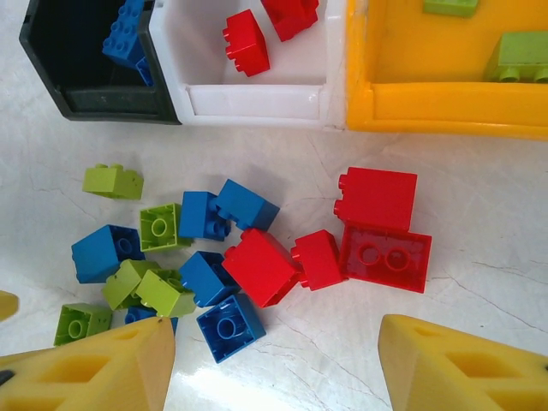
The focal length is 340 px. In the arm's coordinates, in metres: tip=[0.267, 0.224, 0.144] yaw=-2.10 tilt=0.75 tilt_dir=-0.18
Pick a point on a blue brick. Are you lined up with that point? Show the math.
Blue brick: pixel (99, 253)
Spot straight below the gripper: (338, 306)
Gap right in the picture ≈ -0.168 m
Gap up in the picture ≈ 0.037 m
Picture right, in the arm's axes = (cos(yaw), sin(yaw)) = (cos(-2.10), sin(-2.10)) = (-0.505, -0.863)
Picture up, in the arm's axes = (-sin(yaw), cos(yaw)) = (0.863, -0.505)
Move = gap right * picture right + gap up * picture up = -0.168 * (-0.505, -0.863) + 0.037 * (0.863, -0.505) = (0.117, 0.126) m
Goal = tip + move = (0.267, 0.224) + (0.117, 0.126) = (0.384, 0.350) m
Distance to move = sqrt(0.117^2 + 0.126^2) = 0.172 m
Lined up (within 0.02 m)? 0.172 >= 0.02, so no
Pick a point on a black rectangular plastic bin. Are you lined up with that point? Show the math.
Black rectangular plastic bin: pixel (63, 32)
Spot straight below the gripper: (338, 306)
Gap right in the picture ≈ -0.195 m
Gap up in the picture ≈ 0.210 m
Picture right, in the arm's axes = (cos(yaw), sin(yaw)) = (cos(-2.10), sin(-2.10)) = (-0.505, -0.863)
Picture up, in the arm's axes = (-sin(yaw), cos(yaw)) = (0.863, -0.505)
Move = gap right * picture right + gap up * picture up = -0.195 * (-0.505, -0.863) + 0.210 * (0.863, -0.505) = (0.280, 0.062) m
Goal = tip + move = (0.267, 0.224) + (0.280, 0.062) = (0.547, 0.286) m
Distance to move = sqrt(0.280^2 + 0.062^2) = 0.287 m
Lined up (within 0.02 m)? 0.287 >= 0.02, so no
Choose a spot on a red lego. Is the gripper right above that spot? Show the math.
Red lego: pixel (242, 33)
Spot straight below the gripper: (338, 306)
Gap right in the picture ≈ -0.050 m
Gap up in the picture ≈ 0.185 m
Picture right, in the arm's axes = (cos(yaw), sin(yaw)) = (cos(-2.10), sin(-2.10)) = (-0.505, -0.863)
Picture up, in the arm's axes = (-sin(yaw), cos(yaw)) = (0.863, -0.505)
Move = gap right * picture right + gap up * picture up = -0.050 * (-0.505, -0.863) + 0.185 * (0.863, -0.505) = (0.185, -0.050) m
Goal = tip + move = (0.267, 0.224) + (0.185, -0.050) = (0.452, 0.174) m
Distance to move = sqrt(0.185^2 + (-0.050)^2) = 0.192 m
Lined up (within 0.02 m)? 0.192 >= 0.02, so no
